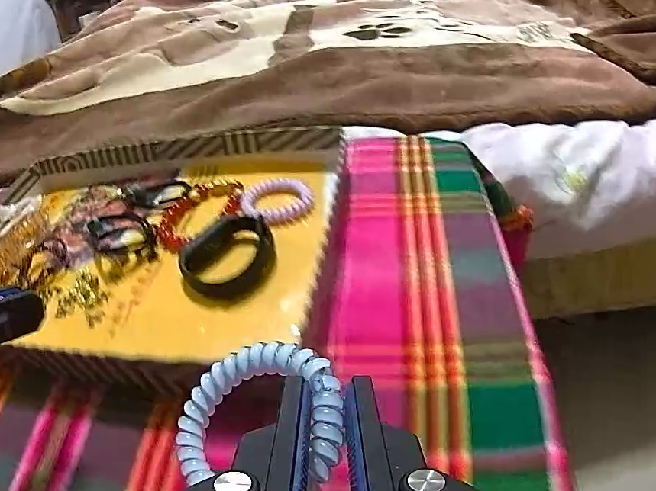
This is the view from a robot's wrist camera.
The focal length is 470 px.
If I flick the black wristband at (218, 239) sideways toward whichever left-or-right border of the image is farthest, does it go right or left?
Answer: Right
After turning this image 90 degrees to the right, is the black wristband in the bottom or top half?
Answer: Top
